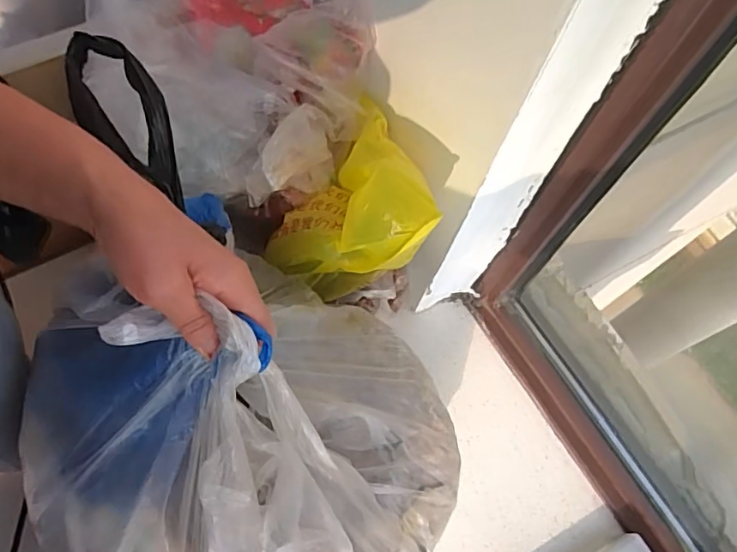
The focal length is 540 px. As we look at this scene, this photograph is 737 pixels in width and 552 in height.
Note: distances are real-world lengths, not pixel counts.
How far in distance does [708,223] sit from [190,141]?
123.7cm

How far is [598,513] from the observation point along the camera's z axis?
618mm

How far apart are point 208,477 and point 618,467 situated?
0.527 meters

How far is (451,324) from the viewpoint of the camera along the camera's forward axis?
2.322 ft

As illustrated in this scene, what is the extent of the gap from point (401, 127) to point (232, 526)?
1.334 feet

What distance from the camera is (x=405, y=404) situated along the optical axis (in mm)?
439

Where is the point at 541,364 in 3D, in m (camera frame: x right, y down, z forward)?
(0.216, 0.116, 0.696)

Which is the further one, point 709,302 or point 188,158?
point 709,302

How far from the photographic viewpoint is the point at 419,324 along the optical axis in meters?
0.703

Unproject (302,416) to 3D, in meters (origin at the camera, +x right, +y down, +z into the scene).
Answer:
(-0.042, 0.089, 0.328)

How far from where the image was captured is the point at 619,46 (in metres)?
0.395

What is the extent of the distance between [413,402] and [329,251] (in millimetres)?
150

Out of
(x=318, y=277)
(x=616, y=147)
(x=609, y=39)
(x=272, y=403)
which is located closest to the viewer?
(x=272, y=403)

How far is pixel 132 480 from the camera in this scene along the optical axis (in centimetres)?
35.8

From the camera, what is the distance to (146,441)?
34.4 cm

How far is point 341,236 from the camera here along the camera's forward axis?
47.1 centimetres

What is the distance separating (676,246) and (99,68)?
1.323 metres

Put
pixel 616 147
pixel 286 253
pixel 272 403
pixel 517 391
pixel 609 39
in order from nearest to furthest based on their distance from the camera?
pixel 272 403 → pixel 609 39 → pixel 616 147 → pixel 286 253 → pixel 517 391

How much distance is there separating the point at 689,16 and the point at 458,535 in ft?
1.673

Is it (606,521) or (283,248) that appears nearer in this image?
(283,248)

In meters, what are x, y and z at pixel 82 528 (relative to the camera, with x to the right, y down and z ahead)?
(-0.233, 0.206, 0.400)

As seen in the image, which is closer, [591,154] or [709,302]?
[591,154]

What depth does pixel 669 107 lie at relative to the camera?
42.9cm
